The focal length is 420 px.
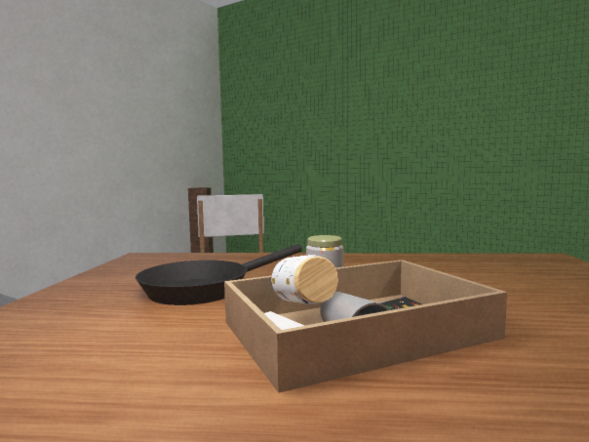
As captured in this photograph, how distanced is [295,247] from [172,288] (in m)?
0.355

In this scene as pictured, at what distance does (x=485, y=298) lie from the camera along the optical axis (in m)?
0.631

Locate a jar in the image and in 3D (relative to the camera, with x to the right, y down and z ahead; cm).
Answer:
(305, 279), at (1.7, 8.8, 63.2)

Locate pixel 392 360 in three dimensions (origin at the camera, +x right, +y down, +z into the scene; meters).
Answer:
(0.134, 0.191, 0.574)

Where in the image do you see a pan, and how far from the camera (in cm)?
(199,276), 103.7 cm

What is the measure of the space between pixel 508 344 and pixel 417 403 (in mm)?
238

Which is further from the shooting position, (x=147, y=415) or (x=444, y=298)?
(x=444, y=298)

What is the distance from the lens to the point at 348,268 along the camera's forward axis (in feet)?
2.708

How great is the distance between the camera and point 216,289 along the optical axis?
2.796ft

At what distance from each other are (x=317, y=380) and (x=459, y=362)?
206mm

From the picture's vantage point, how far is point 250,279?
74.8 centimetres

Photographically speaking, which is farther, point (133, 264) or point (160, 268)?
point (133, 264)

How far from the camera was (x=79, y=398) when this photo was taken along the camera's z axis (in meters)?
0.507

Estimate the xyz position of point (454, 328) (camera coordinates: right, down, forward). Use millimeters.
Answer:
(234, 157, 613)

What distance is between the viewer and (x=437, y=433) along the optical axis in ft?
1.400

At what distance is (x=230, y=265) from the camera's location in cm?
102.5

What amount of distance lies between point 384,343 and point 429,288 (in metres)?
0.272

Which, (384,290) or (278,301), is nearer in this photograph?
(278,301)

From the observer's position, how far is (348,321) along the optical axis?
1.769 ft
